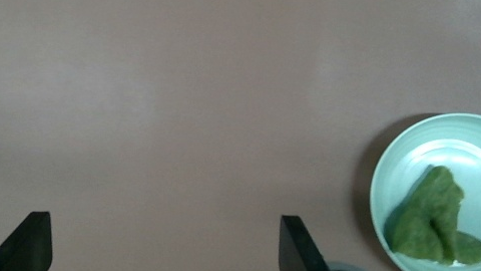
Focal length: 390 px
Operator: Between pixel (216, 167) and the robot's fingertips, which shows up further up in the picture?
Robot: Pixel (216, 167).
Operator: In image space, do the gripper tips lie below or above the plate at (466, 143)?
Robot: Below.
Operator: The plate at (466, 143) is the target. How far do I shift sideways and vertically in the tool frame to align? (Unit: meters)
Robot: Right by 0.330 m, then down by 0.028 m.
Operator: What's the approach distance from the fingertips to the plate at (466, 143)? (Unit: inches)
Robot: 11.1 in.
